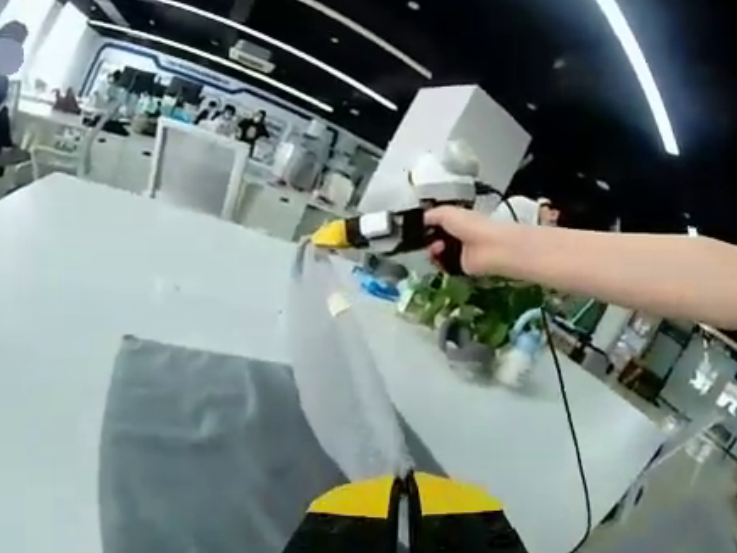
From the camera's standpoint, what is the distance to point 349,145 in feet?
21.068

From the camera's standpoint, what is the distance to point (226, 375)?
0.404m

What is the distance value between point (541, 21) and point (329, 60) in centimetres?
357.1

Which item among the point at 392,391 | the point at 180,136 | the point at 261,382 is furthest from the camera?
the point at 180,136

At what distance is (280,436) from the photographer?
0.346 meters

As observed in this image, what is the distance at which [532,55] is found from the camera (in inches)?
95.21

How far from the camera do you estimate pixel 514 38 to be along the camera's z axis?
7.686ft

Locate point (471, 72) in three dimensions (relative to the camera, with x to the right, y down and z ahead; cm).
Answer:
(101.2, -221.4, 327.8)

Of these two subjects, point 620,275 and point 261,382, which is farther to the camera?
point 261,382

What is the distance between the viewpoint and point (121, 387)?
0.292 meters

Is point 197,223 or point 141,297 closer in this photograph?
point 141,297

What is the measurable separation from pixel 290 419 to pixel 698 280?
0.436m

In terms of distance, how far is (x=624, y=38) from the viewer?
4.224 ft

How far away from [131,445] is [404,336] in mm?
672

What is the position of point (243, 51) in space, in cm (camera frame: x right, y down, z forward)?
(-240.3, -409.7, 533.0)

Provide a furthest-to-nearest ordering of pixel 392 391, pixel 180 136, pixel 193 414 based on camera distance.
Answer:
pixel 180 136, pixel 392 391, pixel 193 414

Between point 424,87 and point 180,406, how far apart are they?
4865 millimetres

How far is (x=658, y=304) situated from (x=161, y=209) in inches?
43.68

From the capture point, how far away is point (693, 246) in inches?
8.28

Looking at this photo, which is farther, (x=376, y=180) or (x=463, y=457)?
(x=376, y=180)

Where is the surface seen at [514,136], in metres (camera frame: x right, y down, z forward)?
(1.612, -1.653, 3.672)

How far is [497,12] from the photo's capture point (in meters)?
2.140

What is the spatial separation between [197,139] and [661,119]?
2771 millimetres
